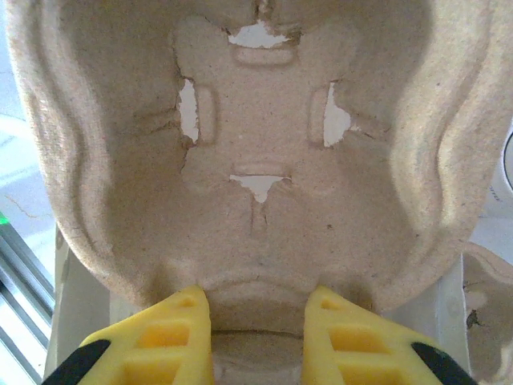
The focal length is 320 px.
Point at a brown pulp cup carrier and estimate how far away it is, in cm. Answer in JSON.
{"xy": [256, 145], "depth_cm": 10.7}
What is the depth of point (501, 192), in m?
0.25
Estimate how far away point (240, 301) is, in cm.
8.7
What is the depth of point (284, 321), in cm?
8.8
